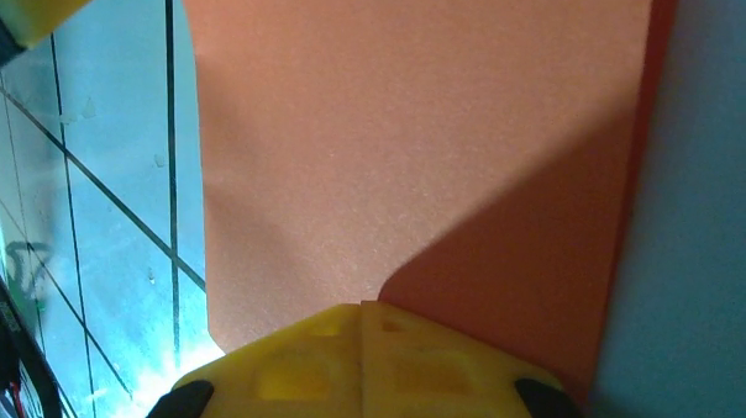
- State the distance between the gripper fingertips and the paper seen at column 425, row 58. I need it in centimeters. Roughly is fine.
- around 5cm
